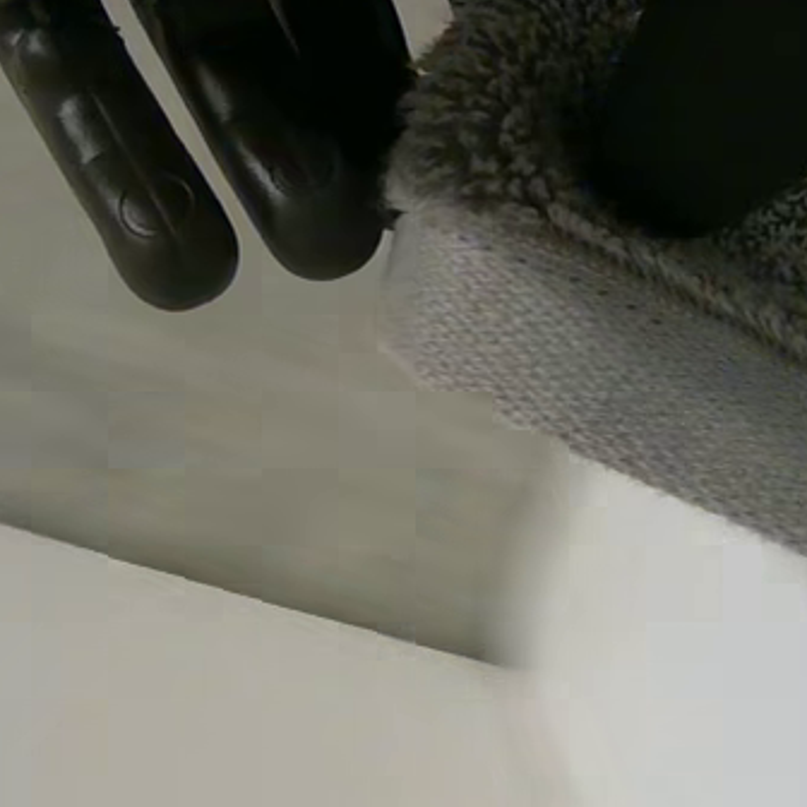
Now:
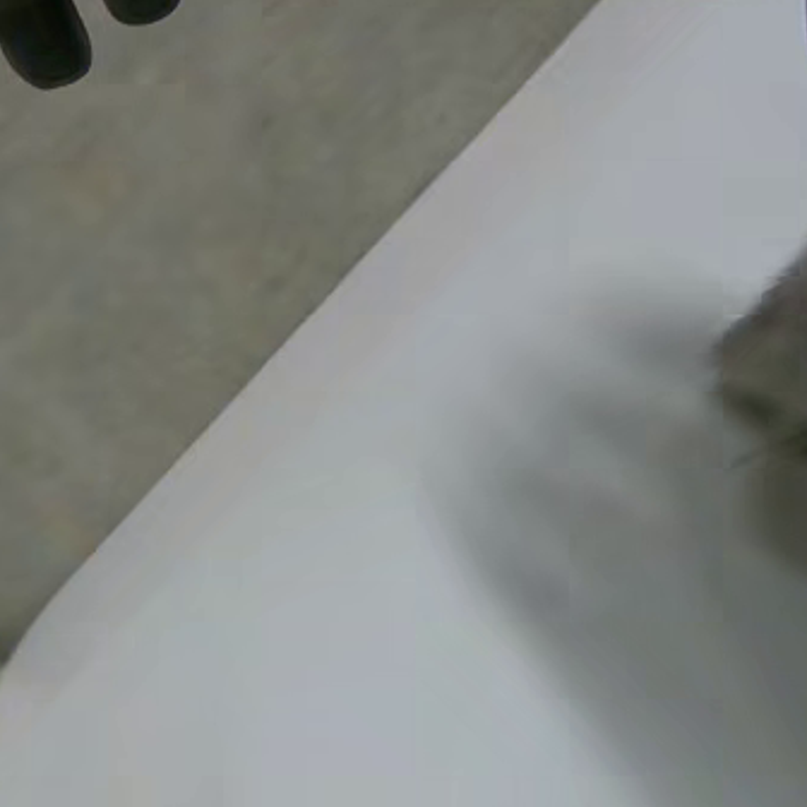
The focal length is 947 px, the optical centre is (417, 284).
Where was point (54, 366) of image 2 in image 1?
[423, 388]
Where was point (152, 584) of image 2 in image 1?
[629, 528]
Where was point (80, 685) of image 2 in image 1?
[611, 630]
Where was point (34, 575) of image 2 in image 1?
[468, 573]
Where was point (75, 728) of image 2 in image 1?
[642, 659]
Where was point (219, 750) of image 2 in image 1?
out of view
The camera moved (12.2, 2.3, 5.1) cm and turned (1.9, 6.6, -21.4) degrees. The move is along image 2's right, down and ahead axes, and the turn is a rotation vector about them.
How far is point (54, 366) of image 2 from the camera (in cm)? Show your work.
Same point in image 1: (423, 388)
Lens distortion: small
Without the rotation = (423, 388) rotated by (-1.9, -6.6, 21.4) degrees = (271, 395)
Shift in x = 271 - 54 = 217 px
Pixels from centre = 271 - 417 = -146 px
Depth = (focal length × move right - pixels from centre × move ahead) / shift = (947 × 12.2 - (-146) × 5.1) / 217 = (11553.4 - (-744.6)) / 217 = 12298 / 217 = 56.7 cm
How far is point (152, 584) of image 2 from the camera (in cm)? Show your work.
Same point in image 1: (629, 528)
Lens distortion: small
Without the rotation = (629, 528) rotated by (-1.9, -6.6, 21.4) degrees = (413, 598)
Shift in x = 413 - 152 = 261 px
Pixels from centre = 413 - 417 = -4 px
Depth = (focal length × move right - pixels from centre × move ahead) / shift = (947 × 12.2 - (-4) × 5.1) / 261 = (11553.4 - (-20.4)) / 261 = 11573.8 / 261 = 44.3 cm
